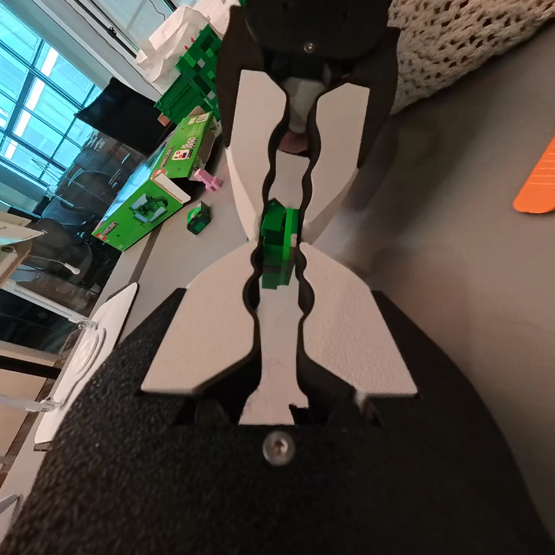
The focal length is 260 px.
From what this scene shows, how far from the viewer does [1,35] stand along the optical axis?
3.26m

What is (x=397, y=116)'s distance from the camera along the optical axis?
223 mm

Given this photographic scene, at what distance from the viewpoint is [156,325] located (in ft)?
0.27

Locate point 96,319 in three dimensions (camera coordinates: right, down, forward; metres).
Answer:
(-0.338, 0.076, 0.496)

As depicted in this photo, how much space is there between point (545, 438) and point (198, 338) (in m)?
0.12

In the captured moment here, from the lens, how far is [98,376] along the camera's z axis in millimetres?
67

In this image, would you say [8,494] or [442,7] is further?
[8,494]

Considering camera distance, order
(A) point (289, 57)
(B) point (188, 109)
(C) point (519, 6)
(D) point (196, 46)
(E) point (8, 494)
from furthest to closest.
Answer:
(B) point (188, 109) > (E) point (8, 494) > (D) point (196, 46) > (C) point (519, 6) > (A) point (289, 57)

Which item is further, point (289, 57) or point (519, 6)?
point (519, 6)

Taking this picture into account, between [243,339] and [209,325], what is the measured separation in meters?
0.01

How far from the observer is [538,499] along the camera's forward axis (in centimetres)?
8.9

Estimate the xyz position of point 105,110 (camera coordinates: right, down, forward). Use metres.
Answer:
(-0.852, -0.836, 1.262)

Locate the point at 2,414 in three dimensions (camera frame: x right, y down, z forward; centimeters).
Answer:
(-272.6, 134.5, 268.9)

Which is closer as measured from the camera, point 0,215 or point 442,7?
point 442,7

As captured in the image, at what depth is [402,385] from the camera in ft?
0.22

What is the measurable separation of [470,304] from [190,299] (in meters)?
0.12

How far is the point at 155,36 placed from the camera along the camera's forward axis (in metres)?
0.52

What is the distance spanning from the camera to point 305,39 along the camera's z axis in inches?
4.97

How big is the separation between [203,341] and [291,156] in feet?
0.97

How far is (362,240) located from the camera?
0.606 feet

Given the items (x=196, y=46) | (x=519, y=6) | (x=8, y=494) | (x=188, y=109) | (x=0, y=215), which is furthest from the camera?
(x=188, y=109)

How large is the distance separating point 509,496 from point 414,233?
0.448 feet

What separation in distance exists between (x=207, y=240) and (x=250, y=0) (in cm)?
26.2
